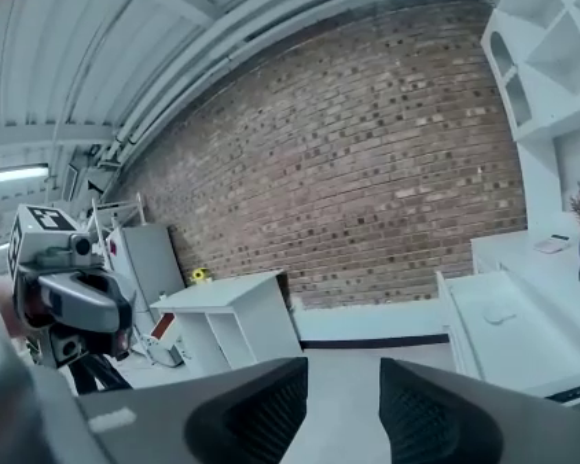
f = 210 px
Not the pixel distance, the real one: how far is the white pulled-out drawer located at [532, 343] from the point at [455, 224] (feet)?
Around 3.1 ft.
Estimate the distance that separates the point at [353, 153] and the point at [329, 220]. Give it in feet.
They're about 1.6 ft apart.
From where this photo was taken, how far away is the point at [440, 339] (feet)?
It's about 3.5 ft away.
